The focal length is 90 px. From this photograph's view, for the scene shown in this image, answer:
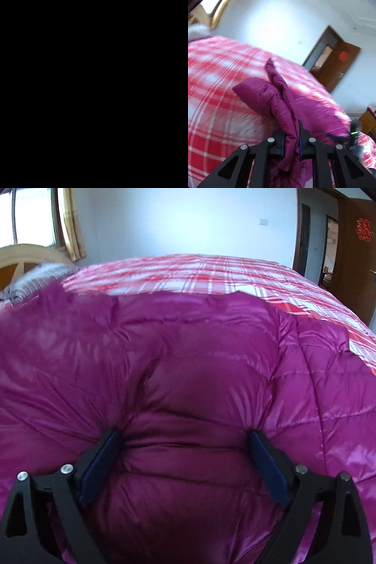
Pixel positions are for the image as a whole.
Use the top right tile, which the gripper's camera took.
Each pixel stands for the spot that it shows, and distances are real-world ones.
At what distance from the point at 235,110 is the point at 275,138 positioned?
0.171 m

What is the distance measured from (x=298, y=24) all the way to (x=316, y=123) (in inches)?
92.91

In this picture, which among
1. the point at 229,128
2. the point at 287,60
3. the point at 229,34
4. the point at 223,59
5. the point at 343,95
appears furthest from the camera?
the point at 343,95

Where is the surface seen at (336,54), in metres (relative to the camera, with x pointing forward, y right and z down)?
(2.221, 1.668, -1.269)

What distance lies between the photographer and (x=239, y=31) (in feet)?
5.042

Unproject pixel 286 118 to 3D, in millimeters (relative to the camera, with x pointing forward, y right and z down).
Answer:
(103, 5, 29)

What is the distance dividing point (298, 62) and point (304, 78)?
1.751 m

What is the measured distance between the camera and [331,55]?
7.932 feet

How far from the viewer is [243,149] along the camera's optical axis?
6.3 centimetres

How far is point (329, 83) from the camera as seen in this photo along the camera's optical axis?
92.37 inches

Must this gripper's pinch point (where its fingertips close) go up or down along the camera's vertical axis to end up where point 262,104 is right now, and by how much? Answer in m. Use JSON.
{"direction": "up", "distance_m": 0.027}

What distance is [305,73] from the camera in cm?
99.6

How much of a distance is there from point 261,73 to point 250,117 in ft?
0.964

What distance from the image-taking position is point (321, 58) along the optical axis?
407.2 cm

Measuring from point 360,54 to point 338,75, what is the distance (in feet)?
3.211

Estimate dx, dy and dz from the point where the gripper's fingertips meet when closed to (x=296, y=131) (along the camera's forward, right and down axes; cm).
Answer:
(-3.6, 0.4, -0.1)

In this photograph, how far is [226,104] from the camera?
0.206 m

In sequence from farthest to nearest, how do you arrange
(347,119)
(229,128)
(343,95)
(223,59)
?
(343,95) → (347,119) → (223,59) → (229,128)

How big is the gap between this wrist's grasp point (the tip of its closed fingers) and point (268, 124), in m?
0.117

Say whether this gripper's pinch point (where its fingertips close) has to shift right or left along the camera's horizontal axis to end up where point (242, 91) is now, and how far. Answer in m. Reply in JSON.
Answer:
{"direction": "left", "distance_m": 0.078}

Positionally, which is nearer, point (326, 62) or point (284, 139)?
point (284, 139)

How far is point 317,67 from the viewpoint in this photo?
172.53 inches

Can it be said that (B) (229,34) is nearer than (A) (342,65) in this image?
Yes

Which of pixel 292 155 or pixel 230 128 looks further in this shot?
pixel 230 128

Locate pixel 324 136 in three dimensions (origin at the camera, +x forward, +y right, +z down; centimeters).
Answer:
(24.1, 13.7, 13.9)

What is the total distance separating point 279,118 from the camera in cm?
10.4

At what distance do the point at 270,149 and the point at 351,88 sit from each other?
2.415 meters
